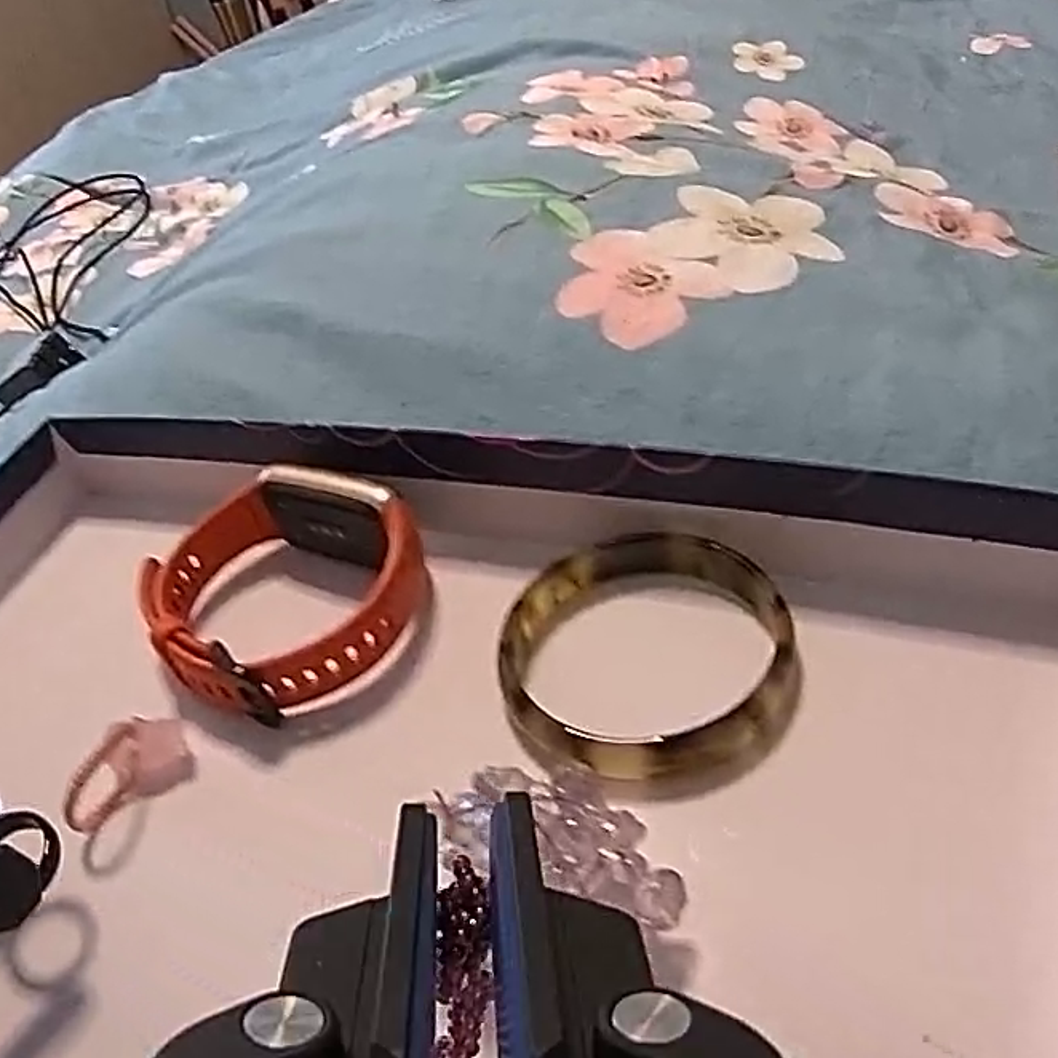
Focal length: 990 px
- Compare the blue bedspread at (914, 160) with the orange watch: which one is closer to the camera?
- The orange watch is closer.
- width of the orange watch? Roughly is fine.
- My estimate is 7 centimeters.
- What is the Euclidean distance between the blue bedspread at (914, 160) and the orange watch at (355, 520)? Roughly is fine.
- About 54 centimeters.
